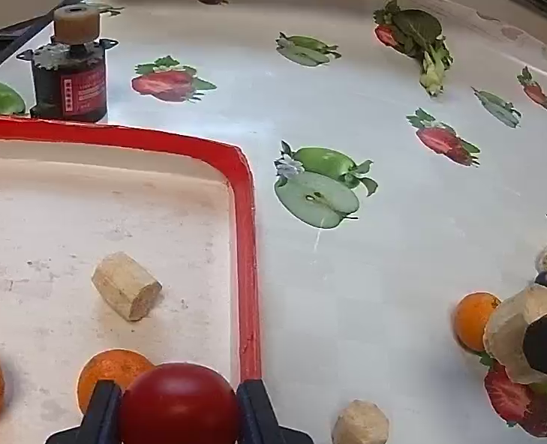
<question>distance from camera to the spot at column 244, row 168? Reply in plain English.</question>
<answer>It's roughly 11.1in from the lens.</answer>
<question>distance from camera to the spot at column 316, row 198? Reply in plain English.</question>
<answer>12.8in, roughly.</answer>
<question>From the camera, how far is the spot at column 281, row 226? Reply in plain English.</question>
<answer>About 11.6in from the camera.</answer>
